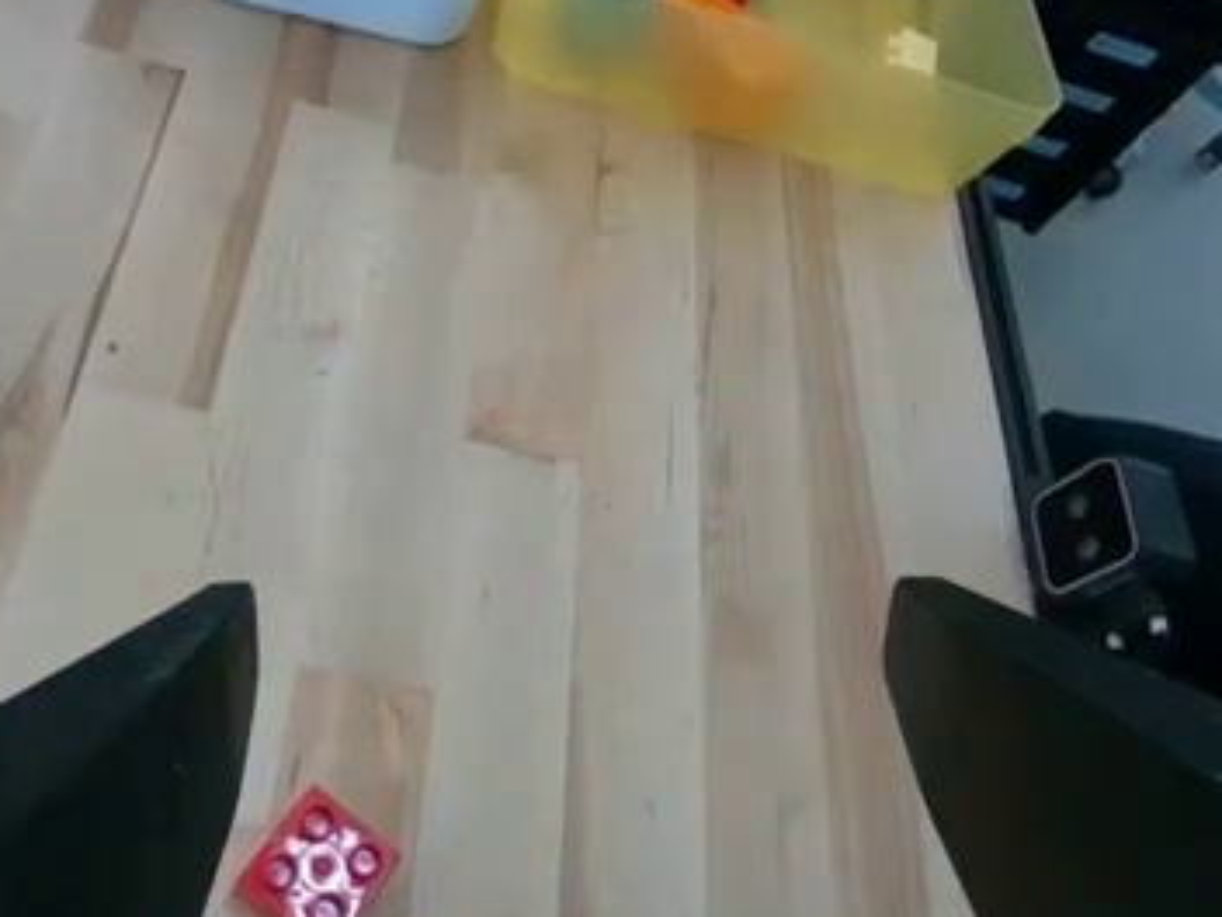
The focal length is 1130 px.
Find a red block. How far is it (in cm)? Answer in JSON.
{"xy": [321, 866], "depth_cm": 29.7}
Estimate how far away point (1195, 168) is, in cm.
226.0
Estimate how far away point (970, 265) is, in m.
0.523
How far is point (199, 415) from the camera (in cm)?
37.5
